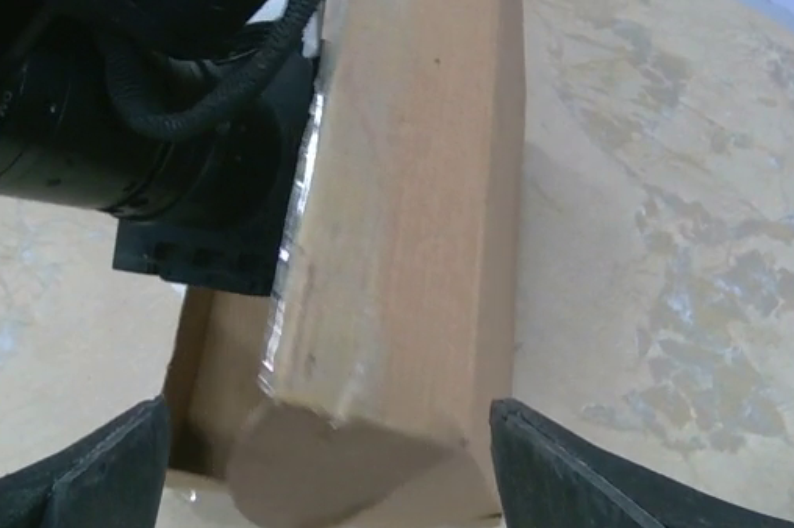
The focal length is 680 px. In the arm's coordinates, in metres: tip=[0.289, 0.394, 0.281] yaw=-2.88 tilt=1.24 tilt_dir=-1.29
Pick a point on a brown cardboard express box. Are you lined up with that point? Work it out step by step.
Brown cardboard express box: pixel (352, 449)
Going straight down, the gripper lands at: (330, 398)
Offset right in the picture ~ 0.005 m
Offset up in the picture ~ -0.010 m
Picture right, in the arm's axes = (cos(yaw), sin(yaw)) = (cos(-2.88), sin(-2.88)) = (-0.966, -0.259)
Picture up, in the arm's axes = (-sin(yaw), cos(yaw)) = (0.259, -0.966)
Move = offset right * picture right + offset up * picture up = 0.005 * (-0.966, -0.259) + (-0.010) * (0.259, -0.966) = (-0.007, 0.008) m
New position = tip + move = (0.289, 0.394) + (-0.007, 0.008) = (0.282, 0.402) m
Length of the move = sqrt((-0.007)**2 + 0.008**2) = 0.011 m
Lined up (within 0.02 m)? 0.011 < 0.02, so yes
